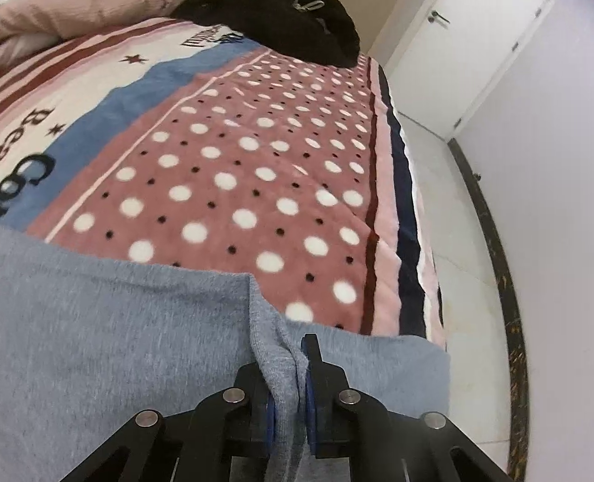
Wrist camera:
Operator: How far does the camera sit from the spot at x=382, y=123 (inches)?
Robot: 17.7
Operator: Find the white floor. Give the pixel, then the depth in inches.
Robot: x=465, y=244, 52.8 inches
